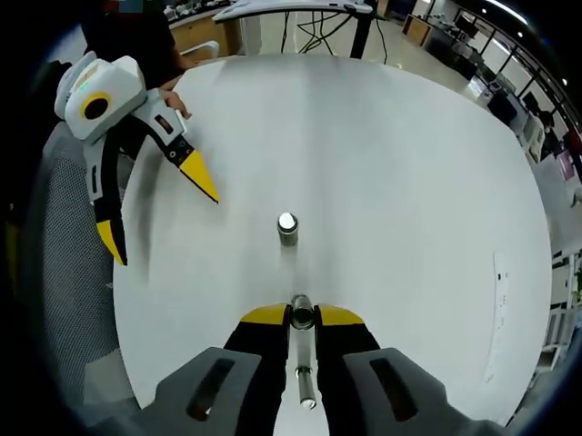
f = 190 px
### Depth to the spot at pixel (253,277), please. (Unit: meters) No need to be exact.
0.17 m

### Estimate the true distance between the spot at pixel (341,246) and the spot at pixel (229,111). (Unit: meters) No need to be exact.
0.24 m

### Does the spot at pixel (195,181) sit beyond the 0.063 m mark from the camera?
yes

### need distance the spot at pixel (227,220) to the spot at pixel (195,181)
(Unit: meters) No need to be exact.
0.06 m

